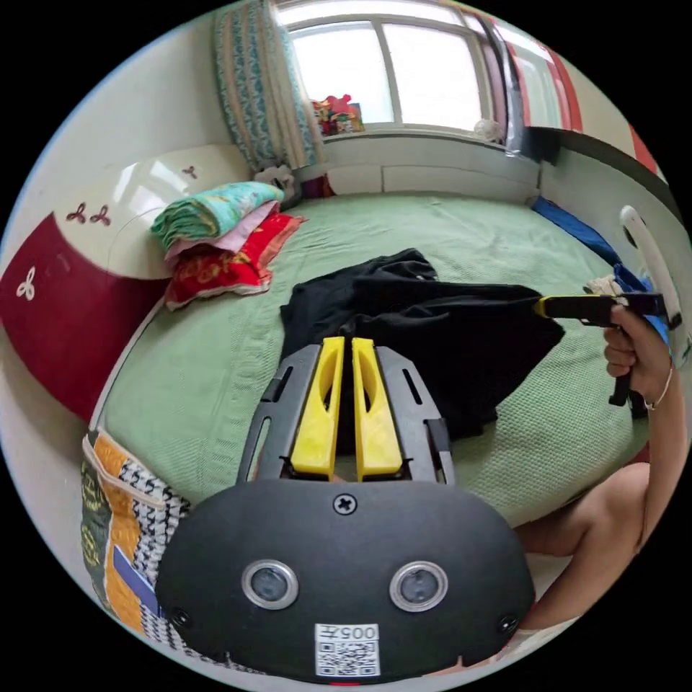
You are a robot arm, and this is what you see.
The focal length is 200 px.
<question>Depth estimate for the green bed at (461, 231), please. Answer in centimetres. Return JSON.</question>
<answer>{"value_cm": 66.2}</answer>
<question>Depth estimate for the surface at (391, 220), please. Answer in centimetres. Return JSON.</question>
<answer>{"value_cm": 77.1}</answer>
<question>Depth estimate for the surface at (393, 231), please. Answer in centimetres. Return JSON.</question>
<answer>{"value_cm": 68.7}</answer>
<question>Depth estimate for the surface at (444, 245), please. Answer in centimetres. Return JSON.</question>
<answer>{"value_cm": 57.5}</answer>
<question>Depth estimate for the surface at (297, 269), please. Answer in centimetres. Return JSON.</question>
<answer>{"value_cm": 58.9}</answer>
